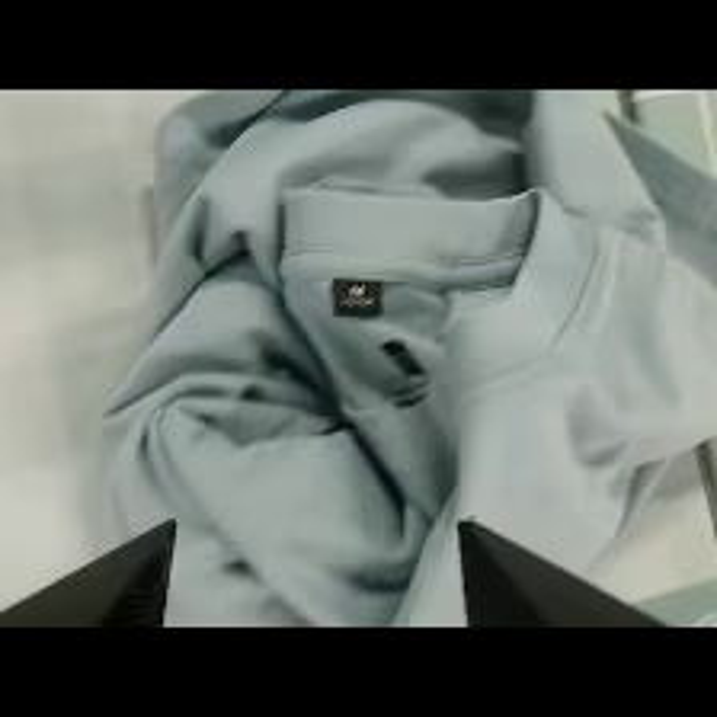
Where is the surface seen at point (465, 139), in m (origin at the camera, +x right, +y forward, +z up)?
(0.068, 0.321, 0.113)

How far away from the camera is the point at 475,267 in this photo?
30.0 centimetres

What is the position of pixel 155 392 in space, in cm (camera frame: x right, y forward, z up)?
(-6.5, 30.3, 0.3)

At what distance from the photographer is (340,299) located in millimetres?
296

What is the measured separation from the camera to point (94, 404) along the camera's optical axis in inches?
12.41

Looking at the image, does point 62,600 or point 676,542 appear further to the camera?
point 676,542

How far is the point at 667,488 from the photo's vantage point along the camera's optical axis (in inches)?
13.29

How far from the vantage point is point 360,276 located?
11.64 inches

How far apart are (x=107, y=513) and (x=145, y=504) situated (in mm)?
24

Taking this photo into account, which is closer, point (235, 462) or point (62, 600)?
point (62, 600)

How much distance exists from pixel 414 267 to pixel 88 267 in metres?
0.140

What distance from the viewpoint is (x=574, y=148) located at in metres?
0.307

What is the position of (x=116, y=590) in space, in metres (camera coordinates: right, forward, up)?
(-0.040, 0.149, -0.039)

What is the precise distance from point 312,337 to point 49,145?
0.473 feet

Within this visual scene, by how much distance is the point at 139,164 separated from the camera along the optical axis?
0.324 meters

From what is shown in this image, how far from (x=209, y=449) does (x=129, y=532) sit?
48 mm

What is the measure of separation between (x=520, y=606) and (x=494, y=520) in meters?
0.109

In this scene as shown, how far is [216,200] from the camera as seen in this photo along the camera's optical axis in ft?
0.975

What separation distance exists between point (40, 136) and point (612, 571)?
0.319 metres

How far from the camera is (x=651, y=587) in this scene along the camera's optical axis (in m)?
0.336

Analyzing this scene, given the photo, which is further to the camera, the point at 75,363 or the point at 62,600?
the point at 75,363
